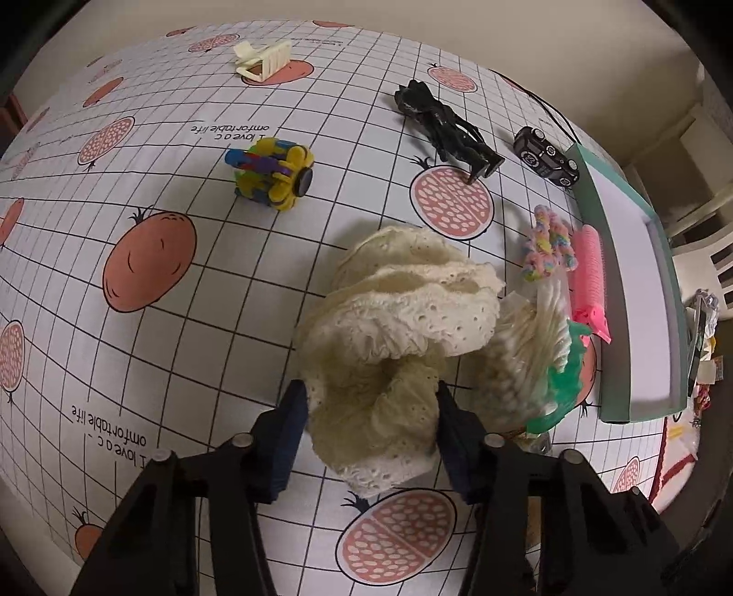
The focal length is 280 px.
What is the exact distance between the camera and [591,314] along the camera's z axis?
147 mm

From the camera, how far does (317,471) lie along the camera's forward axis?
120 mm

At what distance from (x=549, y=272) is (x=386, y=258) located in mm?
111

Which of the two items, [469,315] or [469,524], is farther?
[469,524]

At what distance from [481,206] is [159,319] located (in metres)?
0.218

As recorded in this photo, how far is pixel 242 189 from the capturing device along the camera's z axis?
129mm

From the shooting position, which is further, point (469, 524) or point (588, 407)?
point (588, 407)

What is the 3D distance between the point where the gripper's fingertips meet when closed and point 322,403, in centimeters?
2.8

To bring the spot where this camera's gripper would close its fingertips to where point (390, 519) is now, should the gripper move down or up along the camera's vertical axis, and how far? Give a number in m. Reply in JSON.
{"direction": "down", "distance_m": 0.071}

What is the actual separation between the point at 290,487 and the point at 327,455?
0.038m

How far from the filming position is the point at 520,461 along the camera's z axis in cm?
6.4

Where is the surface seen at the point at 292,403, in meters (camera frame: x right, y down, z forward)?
(-0.026, 0.031, 0.094)

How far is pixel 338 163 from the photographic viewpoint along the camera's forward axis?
0.543ft

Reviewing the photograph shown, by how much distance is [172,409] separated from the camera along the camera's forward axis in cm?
11.2

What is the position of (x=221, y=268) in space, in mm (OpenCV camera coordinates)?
(-77, -25, 135)

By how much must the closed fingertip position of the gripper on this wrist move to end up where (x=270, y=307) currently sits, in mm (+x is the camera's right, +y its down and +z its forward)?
(-47, -39, 5)

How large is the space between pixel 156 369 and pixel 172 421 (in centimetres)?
2.8

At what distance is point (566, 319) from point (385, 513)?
5.66 inches

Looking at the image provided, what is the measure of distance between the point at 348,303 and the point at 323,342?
17 mm

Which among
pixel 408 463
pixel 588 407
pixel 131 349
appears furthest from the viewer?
pixel 588 407

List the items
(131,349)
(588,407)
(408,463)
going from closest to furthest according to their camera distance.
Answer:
1. (408,463)
2. (131,349)
3. (588,407)

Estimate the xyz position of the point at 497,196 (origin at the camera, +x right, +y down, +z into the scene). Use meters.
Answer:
(0.102, -0.092, 0.187)

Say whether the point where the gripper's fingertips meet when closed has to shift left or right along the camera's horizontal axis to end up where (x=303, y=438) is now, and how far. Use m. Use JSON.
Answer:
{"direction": "left", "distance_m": 0.030}

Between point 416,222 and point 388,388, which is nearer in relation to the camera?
point 388,388

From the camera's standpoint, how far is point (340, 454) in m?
0.099

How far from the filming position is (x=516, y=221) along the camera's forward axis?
0.608ft

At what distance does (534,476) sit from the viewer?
0.062 m
